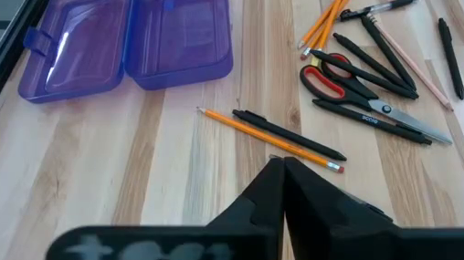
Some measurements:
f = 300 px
Input: If someone slid the scissors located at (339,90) farther out on the gripper's same side, would it move left or right as seen by the camera?
Output: Right.
Input: Of the gripper's left or right sides in the wrist camera view, which one has the scissors?
Output: Right.
